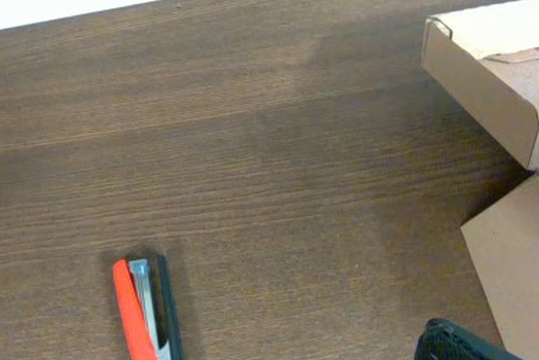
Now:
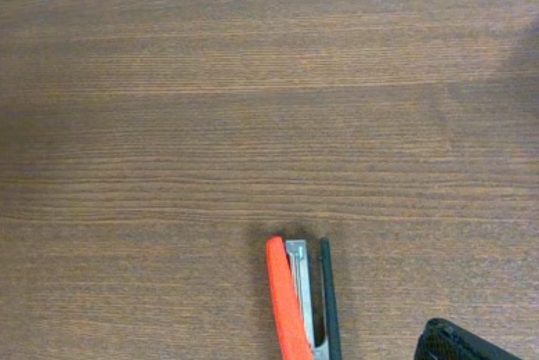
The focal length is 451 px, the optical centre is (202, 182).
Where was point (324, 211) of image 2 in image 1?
[164, 231]
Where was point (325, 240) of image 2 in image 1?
[162, 256]
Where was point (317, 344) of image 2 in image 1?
[160, 347]
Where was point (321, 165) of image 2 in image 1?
[159, 193]
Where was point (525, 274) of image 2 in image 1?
[325, 258]
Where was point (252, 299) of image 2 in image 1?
[108, 318]
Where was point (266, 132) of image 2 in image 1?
[111, 170]
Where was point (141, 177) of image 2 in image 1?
[5, 226]
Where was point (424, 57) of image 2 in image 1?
[237, 91]
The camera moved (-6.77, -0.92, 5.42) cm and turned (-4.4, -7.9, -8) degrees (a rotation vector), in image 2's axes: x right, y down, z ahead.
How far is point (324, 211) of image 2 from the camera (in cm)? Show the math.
In image 1: (164, 231)
Lens distortion: small
With the camera's turn undone = (164, 231) rotated by (4.4, 7.9, 8) degrees = (222, 195)
Shift in x = 222 - 324 = -102 px
Pixels from centre = 222 - 202 = 20 px
Depth = (focal length * move right - pixels from centre * move ahead) / shift = (451 * (-6.77) - 20 * 5.42) / (-102) = (-3053.27 - 108.4) / (-102) = -3161.67 / (-102) = 31.0 cm
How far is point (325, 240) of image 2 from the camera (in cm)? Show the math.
In image 1: (162, 256)
Lens distortion: small
With the camera's turn undone = (162, 256) rotated by (4.4, 7.9, 8) degrees = (217, 219)
Shift in x = 217 - 325 = -108 px
Pixels from centre = 217 - 202 = 15 px
Depth = (focal length * move right - pixels from centre * move ahead) / shift = (451 * (-6.77) - 15 * 5.42) / (-108) = (-3053.27 - 81.3) / (-108) = -3134.57 / (-108) = 29.0 cm
